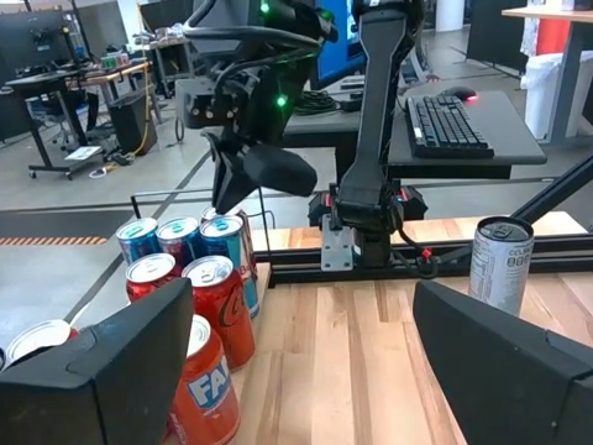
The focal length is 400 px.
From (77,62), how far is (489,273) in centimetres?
436.2

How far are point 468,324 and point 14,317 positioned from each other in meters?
2.537

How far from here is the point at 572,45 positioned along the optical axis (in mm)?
2874

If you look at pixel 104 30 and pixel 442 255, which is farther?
pixel 104 30

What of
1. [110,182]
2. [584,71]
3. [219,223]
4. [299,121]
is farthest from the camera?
[110,182]

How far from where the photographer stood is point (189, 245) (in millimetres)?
469

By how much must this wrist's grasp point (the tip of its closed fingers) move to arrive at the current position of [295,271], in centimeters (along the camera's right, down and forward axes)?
(-0.4, 5.9, 54.0)

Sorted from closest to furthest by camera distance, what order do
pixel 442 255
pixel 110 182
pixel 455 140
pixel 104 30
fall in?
pixel 442 255 < pixel 455 140 < pixel 110 182 < pixel 104 30

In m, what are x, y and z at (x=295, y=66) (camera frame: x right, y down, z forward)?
(-0.001, -0.138, 0.356)

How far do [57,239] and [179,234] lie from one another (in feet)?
9.127

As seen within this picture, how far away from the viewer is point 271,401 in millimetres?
460

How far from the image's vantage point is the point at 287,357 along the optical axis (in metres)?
0.517

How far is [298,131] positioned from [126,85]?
458.6 centimetres

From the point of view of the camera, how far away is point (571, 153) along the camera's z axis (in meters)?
3.059

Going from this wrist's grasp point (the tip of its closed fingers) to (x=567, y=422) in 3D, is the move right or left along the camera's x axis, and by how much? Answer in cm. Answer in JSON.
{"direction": "right", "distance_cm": 3.8}

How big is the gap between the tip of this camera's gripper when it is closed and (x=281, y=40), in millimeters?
255

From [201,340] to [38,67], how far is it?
4334 mm

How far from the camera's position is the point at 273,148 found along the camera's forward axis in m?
0.352

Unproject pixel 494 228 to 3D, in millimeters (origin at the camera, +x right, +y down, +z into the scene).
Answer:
(217, 6, 454)

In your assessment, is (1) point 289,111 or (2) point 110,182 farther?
(2) point 110,182

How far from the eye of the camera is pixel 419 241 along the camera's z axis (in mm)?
709

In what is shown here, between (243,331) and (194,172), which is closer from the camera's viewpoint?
(243,331)

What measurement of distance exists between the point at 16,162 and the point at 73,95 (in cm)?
123.2

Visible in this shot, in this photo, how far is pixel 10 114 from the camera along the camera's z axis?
507.0 cm

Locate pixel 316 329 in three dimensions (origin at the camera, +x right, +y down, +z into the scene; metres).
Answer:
(0.027, 0.148, 0.557)

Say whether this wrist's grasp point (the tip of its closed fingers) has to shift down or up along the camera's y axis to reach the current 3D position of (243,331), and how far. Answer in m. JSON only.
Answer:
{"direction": "down", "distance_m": 0.100}

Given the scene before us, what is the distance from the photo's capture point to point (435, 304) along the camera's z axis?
9.7 cm
